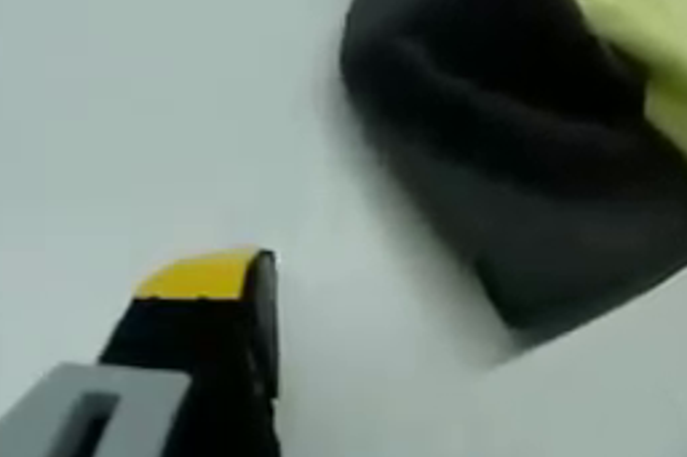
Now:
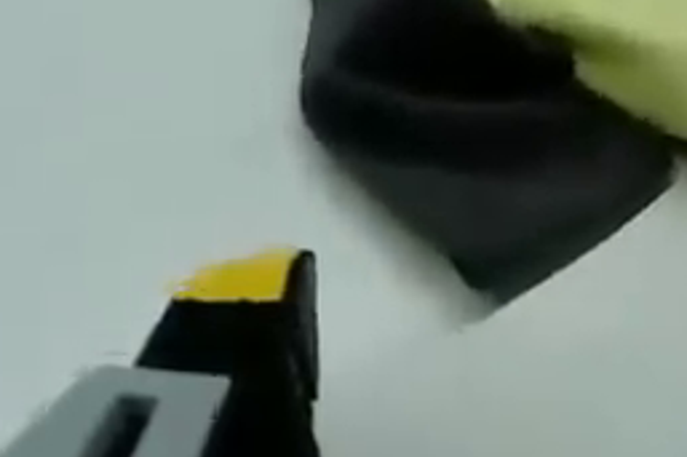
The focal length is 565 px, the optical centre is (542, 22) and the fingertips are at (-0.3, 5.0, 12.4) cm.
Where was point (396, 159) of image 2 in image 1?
[438, 153]
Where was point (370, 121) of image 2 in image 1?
[421, 104]
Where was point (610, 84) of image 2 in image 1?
[678, 128]
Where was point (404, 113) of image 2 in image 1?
[465, 104]
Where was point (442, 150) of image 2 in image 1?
[495, 157]
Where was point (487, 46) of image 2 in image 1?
[562, 54]
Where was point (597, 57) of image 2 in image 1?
[670, 96]
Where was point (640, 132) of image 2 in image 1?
out of view
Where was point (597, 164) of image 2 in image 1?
[649, 210]
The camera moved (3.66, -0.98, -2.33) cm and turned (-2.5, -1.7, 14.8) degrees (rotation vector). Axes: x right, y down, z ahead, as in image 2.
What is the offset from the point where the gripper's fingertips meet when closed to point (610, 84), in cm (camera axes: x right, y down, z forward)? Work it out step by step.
In image 1: (678, 128)
Lens distortion: small
Corrected for the turn = (678, 128) rotated by (2.5, 1.7, -14.8) degrees = (714, 63)
Parallax in x = 714 - 610 = 104 px
Pixels from centre = 714 - 542 = 172 px
Depth = (focal length × move right - pixels from centre × move ahead) / parallax = (565 × 3.66 - 172 × (-2.33)) / 104 = (2067.9 - (-400.76)) / 104 = 2468.66 / 104 = 23.7 cm
Right of the camera = (x - centre x) × depth / focal length = (610 - 542) × 23.7 / 565 = 2.9 cm
Down from the camera = (y - centre y) × depth / focal length = (84 - 22) × 23.7 / 565 = 2.6 cm
Offset = (right, down, depth) - fingertips = (2.9, 2.6, 23.7) - (-0.3, 5.0, 12.4) = (3.2, -2.4, 11.3) cm
Would the fingertips close on that exact spot? no
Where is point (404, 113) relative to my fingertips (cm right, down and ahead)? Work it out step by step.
In image 1: (465, 104)
Lens distortion: small
Corrected for the turn = (465, 104) rotated by (2.5, 1.7, -14.8) degrees = (502, 94)
Parallax in x = 502 - 404 = 98 px
Pixels from centre = 502 - 542 = -40 px
Depth = (focal length × move right - pixels from centre × move ahead) / parallax = (565 × 3.66 - (-40) × (-2.33)) / 98 = (2067.9 - 93.2) / 98 = 1974.7 / 98 = 20.2 cm
Right of the camera ≈ -5.1 cm
Down from the camera ≈ 3.4 cm
Offset = (right, down, depth) - fingertips = (-5.1, 3.4, 20.2) - (-0.3, 5.0, 12.4) = (-4.8, -1.6, 7.8) cm
Would the fingertips close on that exact spot? no
